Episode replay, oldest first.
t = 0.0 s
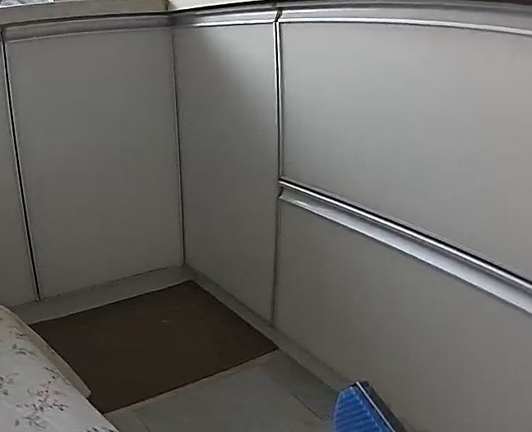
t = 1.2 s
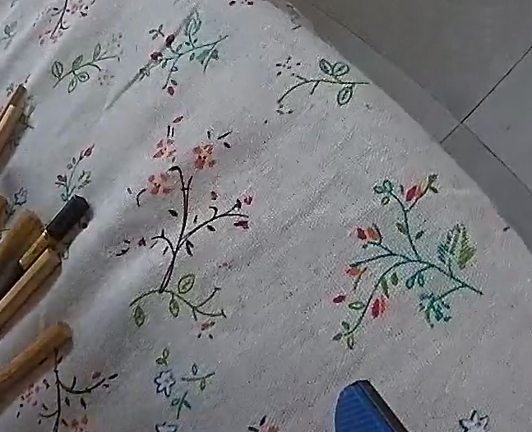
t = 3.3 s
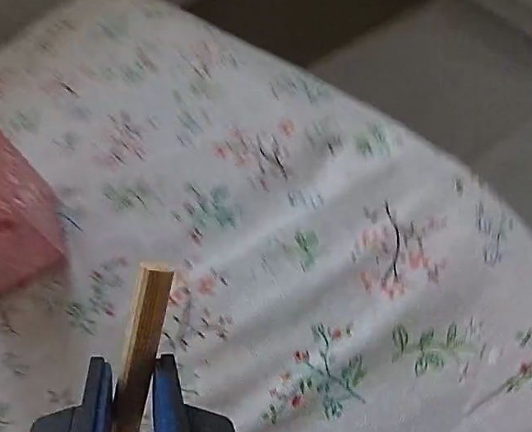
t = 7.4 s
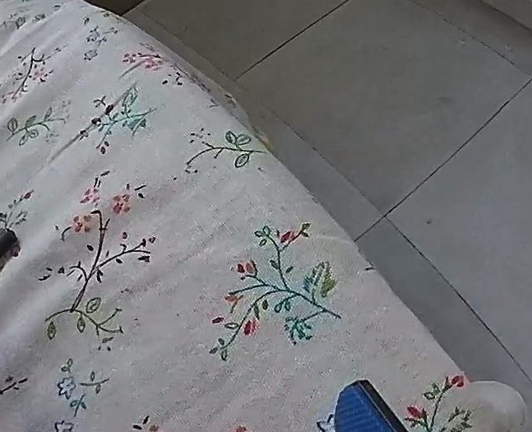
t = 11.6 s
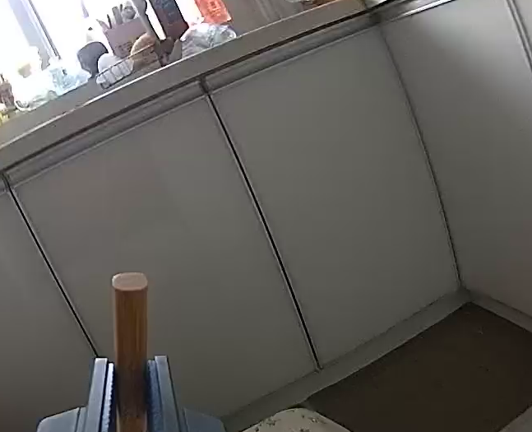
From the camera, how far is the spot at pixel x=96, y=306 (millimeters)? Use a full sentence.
The spot at pixel x=96, y=306 appears at a camera distance of 897 mm.
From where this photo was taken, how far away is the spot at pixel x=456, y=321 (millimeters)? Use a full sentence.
The distance between the lens and the spot at pixel x=456, y=321 is 1165 mm.
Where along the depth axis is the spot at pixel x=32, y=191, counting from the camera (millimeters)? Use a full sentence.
In camera coordinates, the spot at pixel x=32, y=191 has a depth of 835 mm.
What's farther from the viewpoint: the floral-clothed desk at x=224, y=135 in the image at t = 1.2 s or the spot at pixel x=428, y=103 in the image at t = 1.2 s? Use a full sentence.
Comparing the spot at pixel x=428, y=103 in the image at t = 1.2 s and the floral-clothed desk at x=224, y=135 in the image at t = 1.2 s, the more distant object is the spot at pixel x=428, y=103 in the image at t = 1.2 s.
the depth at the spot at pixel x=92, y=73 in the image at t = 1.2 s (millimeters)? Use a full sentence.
The distance from the camera to the spot at pixel x=92, y=73 in the image at t = 1.2 s comes out to 230 mm.
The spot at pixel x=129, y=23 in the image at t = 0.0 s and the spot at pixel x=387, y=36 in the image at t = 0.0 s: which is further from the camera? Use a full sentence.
Comparing how far the spot at pixel x=129, y=23 in the image at t = 0.0 s and the spot at pixel x=387, y=36 in the image at t = 0.0 s are from the camera, the farther is the spot at pixel x=129, y=23 in the image at t = 0.0 s.
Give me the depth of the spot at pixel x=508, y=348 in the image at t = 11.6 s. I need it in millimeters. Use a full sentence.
From the lens, the spot at pixel x=508, y=348 in the image at t = 11.6 s is about 1001 mm away.
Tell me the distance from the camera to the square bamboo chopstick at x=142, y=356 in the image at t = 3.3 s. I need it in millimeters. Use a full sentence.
From where the picture was taken, the square bamboo chopstick at x=142, y=356 in the image at t = 3.3 s is about 114 mm away.
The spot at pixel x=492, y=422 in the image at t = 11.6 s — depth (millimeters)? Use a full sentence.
The photo places the spot at pixel x=492, y=422 in the image at t = 11.6 s at a depth of 829 mm.
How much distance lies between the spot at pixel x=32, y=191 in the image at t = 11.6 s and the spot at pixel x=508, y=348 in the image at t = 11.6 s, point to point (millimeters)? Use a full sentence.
The segment joining the spot at pixel x=32, y=191 in the image at t = 11.6 s and the spot at pixel x=508, y=348 in the image at t = 11.6 s has a length of 1026 mm.
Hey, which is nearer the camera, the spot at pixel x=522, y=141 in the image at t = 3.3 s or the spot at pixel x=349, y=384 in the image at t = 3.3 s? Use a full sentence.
Looking at the spot at pixel x=522, y=141 in the image at t = 3.3 s and the spot at pixel x=349, y=384 in the image at t = 3.3 s, what sits nearer the lens is the spot at pixel x=349, y=384 in the image at t = 3.3 s.
